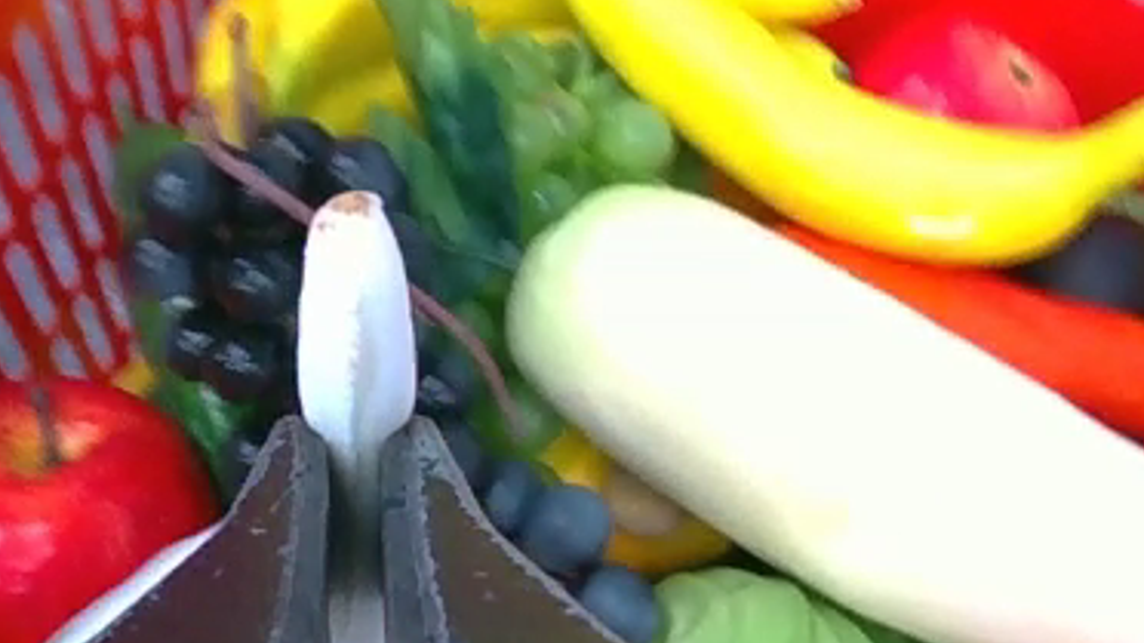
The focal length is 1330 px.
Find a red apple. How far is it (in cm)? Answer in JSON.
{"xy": [50, 481], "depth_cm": 29.1}
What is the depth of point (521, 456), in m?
0.30
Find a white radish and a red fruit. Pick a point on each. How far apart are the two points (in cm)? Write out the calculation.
White radish: pixel (893, 466), depth ≈ 26.2 cm
Red fruit: pixel (948, 66), depth ≈ 36.1 cm
Gap in the image plane ≈ 11.0 cm
Depth gap = 36.1 - 26.2 = 9.9 cm
Distance = √(gap in the image plane² + depth gap²) = √(11.0² + 9.9²) = 14.8 cm
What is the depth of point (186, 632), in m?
0.09
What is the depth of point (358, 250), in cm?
13.7
